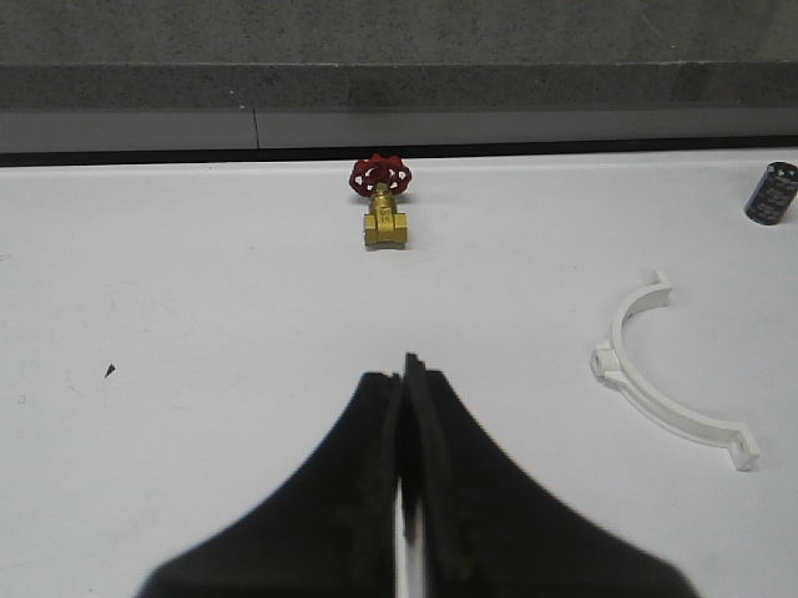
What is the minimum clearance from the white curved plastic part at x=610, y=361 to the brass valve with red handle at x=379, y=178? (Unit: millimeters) 163
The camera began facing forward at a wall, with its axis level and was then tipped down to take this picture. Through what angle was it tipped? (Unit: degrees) 47
